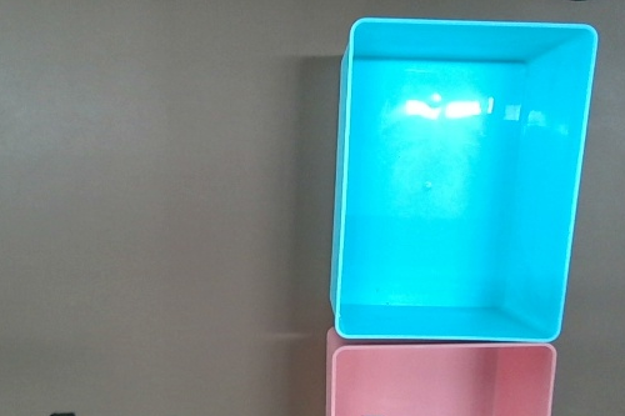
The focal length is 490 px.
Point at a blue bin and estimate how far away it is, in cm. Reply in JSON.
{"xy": [460, 130], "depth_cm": 57.9}
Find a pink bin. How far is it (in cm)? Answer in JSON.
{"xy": [466, 406], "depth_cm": 62.8}
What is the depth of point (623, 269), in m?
0.601
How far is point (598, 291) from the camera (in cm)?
60.5
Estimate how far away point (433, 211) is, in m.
0.593
